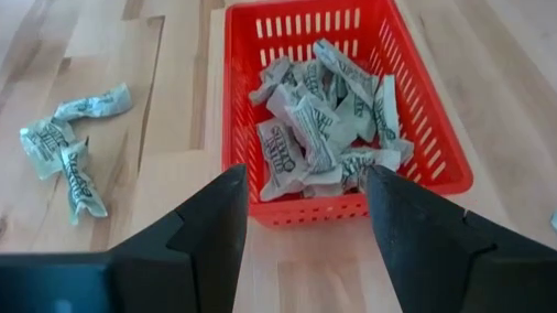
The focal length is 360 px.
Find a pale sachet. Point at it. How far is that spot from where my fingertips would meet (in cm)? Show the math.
Where the fingertips would meet: pixel (309, 181), depth ≈ 11.0 cm
Pale sachet: pixel (105, 105), depth ≈ 26.3 cm
Forward = object depth - fingertip depth = 26.3 - 11.0 = 15.3 cm
Right of the fingertips ≈ -13.7 cm
Down from the fingertips ≈ -2.9 cm
Straight-line distance = √(forward² + right² + down²) = √(15.3² + (-13.7)² + (-2.9)²) = 20.7 cm
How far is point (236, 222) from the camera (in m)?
0.09
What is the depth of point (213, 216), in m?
0.07
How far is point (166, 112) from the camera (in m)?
0.27
